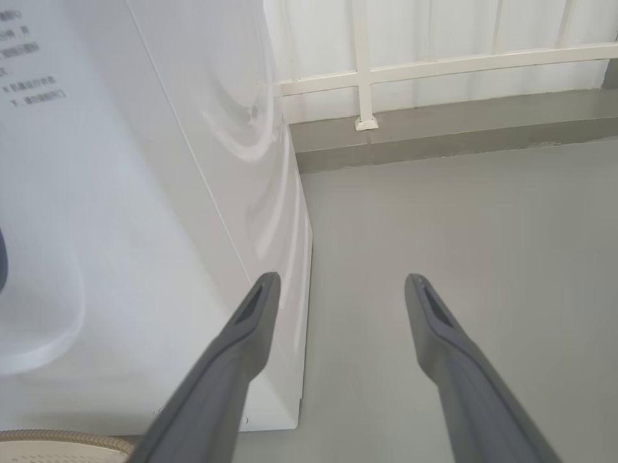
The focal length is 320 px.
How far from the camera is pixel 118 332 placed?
0.854ft

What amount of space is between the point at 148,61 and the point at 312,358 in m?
0.45

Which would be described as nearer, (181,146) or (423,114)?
(181,146)

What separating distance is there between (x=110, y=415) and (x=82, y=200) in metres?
0.32

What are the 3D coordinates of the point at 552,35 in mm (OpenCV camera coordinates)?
(673, -548, 796)

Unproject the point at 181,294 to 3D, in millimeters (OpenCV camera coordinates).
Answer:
(-89, 45, 227)

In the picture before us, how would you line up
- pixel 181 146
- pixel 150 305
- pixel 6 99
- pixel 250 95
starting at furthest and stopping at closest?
pixel 250 95
pixel 150 305
pixel 181 146
pixel 6 99

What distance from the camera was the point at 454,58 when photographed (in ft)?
2.71

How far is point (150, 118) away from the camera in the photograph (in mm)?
170

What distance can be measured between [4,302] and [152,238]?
195mm

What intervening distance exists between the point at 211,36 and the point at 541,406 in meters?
0.55

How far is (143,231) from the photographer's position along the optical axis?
0.19 metres

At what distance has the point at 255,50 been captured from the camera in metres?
0.39

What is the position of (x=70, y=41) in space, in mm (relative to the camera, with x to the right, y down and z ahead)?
(-97, -78, 130)

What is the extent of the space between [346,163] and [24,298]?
79.2 cm

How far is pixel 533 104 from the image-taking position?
0.92m

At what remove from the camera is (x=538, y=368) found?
411mm

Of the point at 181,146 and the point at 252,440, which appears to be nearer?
the point at 181,146

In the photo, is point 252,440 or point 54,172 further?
point 252,440

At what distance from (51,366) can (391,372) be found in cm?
40.1

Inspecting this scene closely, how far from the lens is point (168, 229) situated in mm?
190

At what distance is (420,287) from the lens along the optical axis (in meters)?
0.09

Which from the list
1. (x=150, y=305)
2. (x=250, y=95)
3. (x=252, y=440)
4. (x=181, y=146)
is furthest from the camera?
(x=252, y=440)
